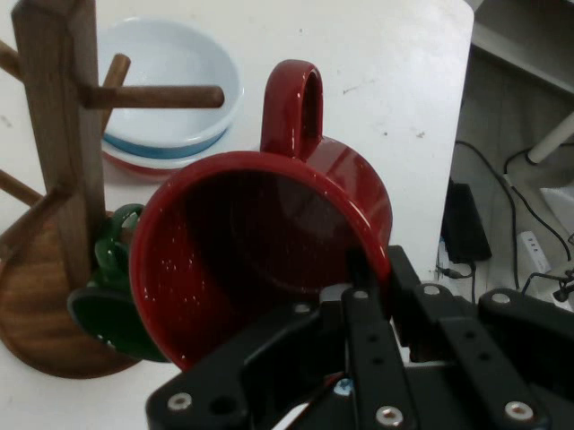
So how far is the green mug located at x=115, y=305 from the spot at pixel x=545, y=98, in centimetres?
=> 165.5 cm.
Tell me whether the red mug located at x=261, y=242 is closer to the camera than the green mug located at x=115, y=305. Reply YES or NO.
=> YES.
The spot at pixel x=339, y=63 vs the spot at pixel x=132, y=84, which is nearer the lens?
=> The spot at pixel x=132, y=84.
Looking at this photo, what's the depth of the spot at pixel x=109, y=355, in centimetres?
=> 44.0 cm.
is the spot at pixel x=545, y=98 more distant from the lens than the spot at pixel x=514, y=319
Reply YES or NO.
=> YES.
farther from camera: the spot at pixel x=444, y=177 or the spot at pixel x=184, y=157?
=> The spot at pixel x=444, y=177.
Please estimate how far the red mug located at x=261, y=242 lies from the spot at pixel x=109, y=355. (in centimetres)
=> 25.1 cm.
